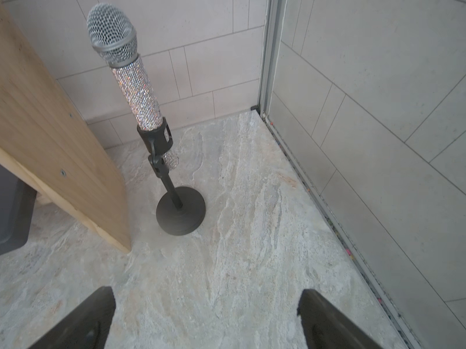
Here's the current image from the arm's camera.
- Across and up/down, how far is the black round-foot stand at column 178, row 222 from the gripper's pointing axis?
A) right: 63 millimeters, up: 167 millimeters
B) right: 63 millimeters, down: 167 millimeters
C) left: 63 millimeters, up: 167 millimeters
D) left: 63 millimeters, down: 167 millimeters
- D
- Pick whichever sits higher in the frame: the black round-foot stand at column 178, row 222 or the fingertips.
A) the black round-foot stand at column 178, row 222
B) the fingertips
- A
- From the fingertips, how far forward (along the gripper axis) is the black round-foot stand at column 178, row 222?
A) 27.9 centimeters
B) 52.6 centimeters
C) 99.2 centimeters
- A
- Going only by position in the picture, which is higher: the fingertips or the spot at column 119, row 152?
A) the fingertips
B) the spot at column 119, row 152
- B
